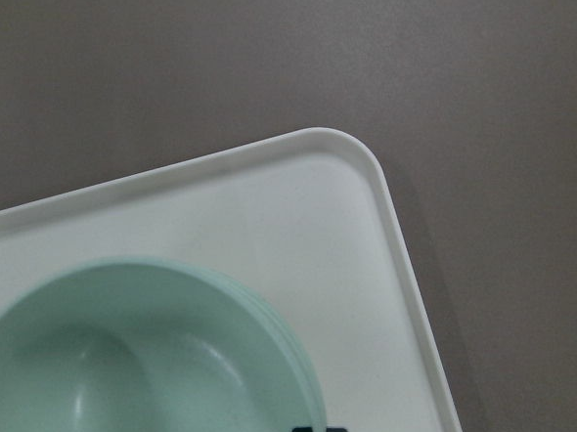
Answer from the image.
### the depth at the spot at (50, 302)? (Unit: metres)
0.192 m

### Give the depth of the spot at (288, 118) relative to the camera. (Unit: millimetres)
250 mm

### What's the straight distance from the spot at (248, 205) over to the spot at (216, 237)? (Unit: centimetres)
2.4 cm

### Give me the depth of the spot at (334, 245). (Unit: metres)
0.236 m

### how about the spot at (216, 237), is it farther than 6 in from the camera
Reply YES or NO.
YES

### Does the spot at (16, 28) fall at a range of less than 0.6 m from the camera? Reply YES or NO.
YES

